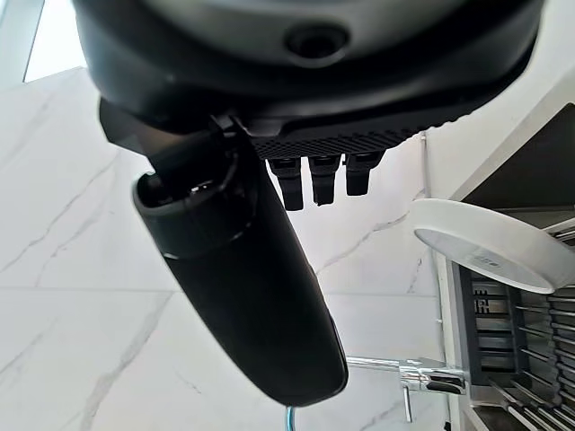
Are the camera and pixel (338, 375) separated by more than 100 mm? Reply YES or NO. NO
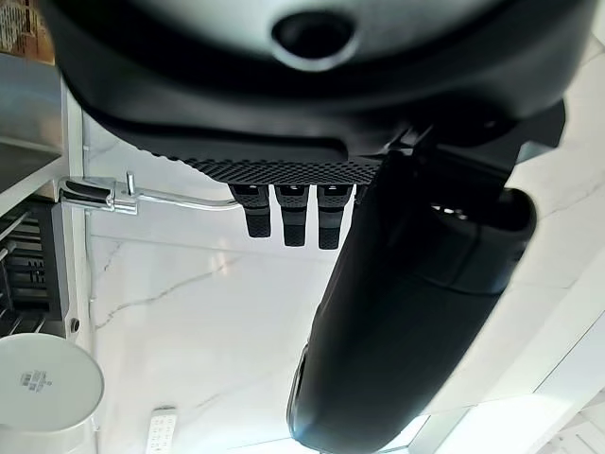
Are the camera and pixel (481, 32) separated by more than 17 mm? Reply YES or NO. YES
